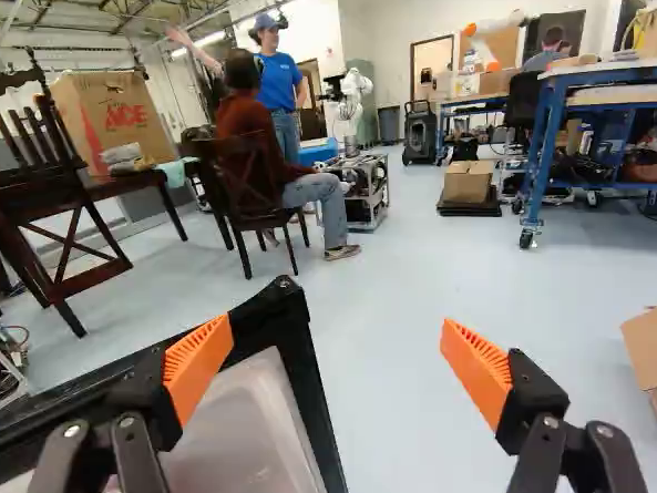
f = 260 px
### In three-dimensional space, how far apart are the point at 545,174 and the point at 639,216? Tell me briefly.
About 1.18m.

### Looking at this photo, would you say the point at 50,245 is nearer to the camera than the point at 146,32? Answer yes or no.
Yes.

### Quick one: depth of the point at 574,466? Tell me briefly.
0.09m.

